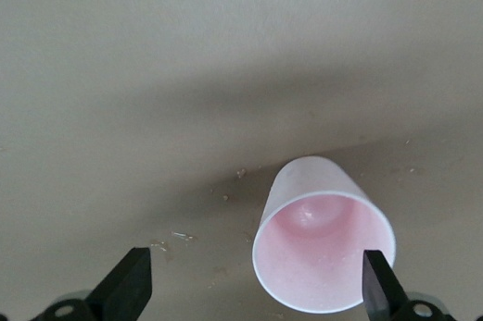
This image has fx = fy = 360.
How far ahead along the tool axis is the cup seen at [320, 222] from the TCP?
approximately 10.4 centimeters

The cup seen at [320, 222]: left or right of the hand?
right

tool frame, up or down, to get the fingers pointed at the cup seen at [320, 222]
down

